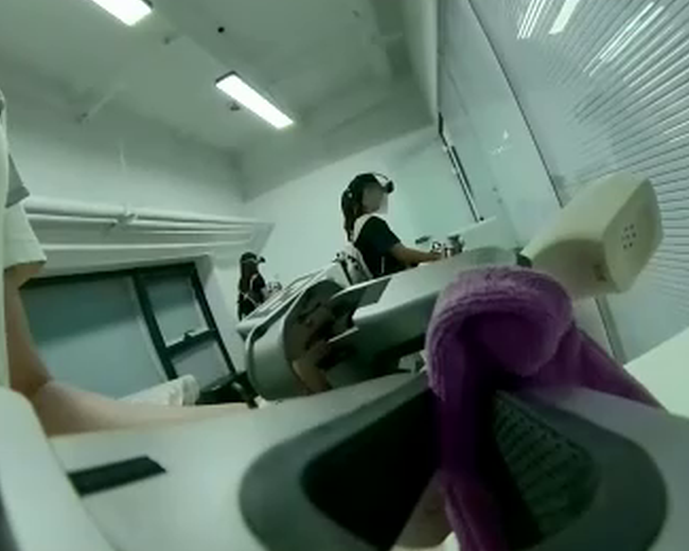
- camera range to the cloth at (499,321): 0.3 feet
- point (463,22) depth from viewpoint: 4.2 feet
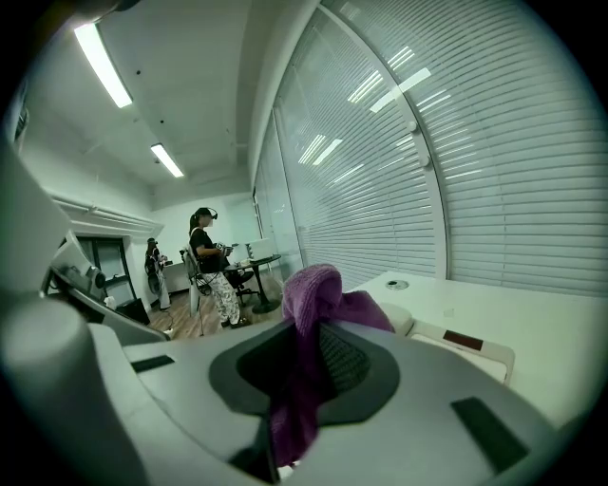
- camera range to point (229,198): 12.6 feet
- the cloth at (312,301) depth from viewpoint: 0.3 feet
